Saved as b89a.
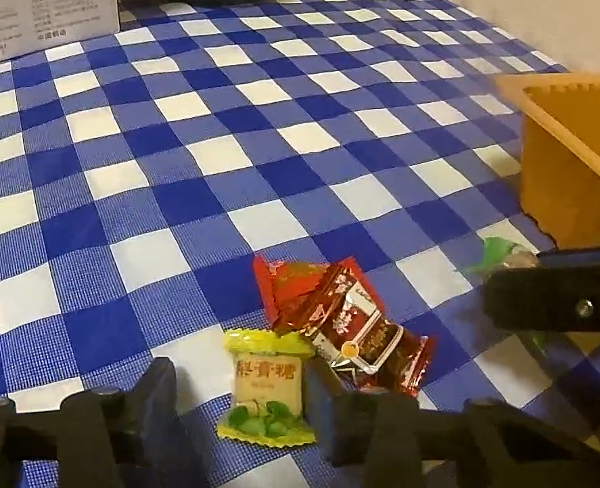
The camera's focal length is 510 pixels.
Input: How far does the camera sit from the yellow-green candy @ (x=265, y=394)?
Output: ~0.151 meters.
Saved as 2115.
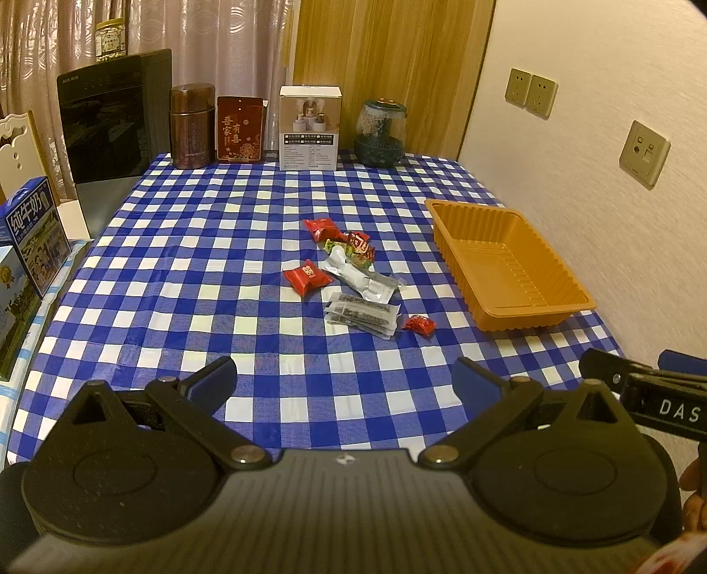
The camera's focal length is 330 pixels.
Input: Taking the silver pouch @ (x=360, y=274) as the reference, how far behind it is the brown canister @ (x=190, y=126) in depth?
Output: ~0.183 meters.
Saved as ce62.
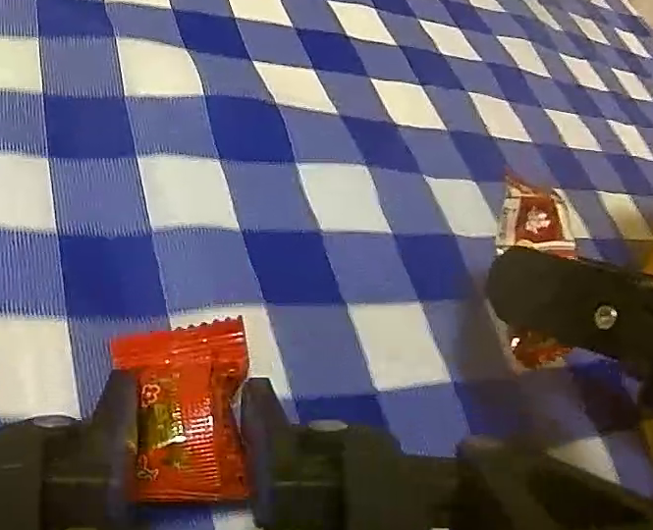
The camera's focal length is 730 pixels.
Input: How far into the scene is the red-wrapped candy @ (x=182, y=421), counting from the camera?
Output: ~0.149 meters.
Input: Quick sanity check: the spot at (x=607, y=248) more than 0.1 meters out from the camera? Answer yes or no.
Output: Yes.
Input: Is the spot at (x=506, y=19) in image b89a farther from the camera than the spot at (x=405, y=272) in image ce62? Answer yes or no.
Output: Yes.
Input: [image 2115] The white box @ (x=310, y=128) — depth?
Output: ~0.665 meters.
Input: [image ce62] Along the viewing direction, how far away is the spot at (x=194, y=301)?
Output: ~0.194 meters.
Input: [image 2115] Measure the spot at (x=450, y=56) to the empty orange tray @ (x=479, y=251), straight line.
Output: ~0.566 meters.
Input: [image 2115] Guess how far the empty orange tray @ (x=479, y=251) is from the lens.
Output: ~0.559 meters.
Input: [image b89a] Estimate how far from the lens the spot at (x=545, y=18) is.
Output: ~0.452 meters.
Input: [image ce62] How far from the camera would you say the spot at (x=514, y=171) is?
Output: ~0.306 meters.
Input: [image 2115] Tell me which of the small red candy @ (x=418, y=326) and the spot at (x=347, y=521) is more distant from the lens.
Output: The small red candy @ (x=418, y=326).
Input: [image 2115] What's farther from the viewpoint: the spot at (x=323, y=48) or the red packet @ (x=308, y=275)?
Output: The spot at (x=323, y=48).
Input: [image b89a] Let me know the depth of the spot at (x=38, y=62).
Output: ~0.307 meters.
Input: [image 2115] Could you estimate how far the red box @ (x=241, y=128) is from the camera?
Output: ~0.667 meters.
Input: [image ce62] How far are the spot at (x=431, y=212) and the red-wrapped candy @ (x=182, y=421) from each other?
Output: ~0.141 meters.
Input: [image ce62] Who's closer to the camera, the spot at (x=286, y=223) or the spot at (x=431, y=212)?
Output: The spot at (x=286, y=223).
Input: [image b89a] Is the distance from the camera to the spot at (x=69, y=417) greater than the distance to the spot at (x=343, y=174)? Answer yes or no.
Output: No.
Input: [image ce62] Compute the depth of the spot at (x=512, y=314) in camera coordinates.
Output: ~0.177 meters.
